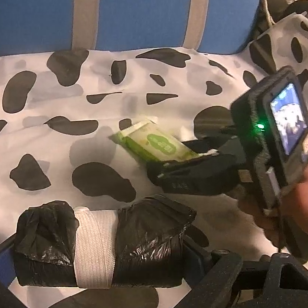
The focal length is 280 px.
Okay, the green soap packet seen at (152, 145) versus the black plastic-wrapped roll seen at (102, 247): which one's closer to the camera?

black plastic-wrapped roll

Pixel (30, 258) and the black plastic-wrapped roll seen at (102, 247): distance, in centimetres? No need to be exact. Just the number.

3

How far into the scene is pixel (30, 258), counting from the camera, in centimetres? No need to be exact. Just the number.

10

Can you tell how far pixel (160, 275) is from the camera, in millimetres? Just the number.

118

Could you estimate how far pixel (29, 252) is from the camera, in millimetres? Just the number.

104

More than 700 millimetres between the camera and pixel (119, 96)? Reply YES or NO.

NO.

